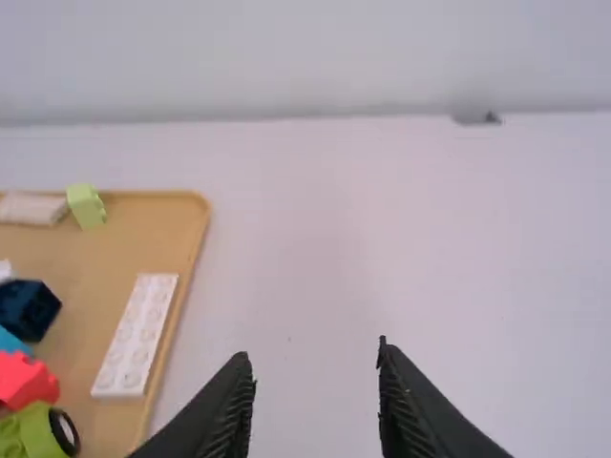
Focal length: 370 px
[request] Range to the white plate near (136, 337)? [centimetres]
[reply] About 25.3 cm from the camera.
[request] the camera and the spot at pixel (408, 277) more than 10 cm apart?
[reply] yes
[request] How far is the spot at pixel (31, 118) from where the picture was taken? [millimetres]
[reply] 529 mm or so.
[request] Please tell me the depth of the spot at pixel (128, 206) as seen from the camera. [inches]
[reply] Roughly 14.6 in from the viewpoint.
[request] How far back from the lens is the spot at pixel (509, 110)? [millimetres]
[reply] 553 mm, roughly.
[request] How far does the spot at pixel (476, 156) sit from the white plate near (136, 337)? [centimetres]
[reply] My estimate is 40.7 cm.
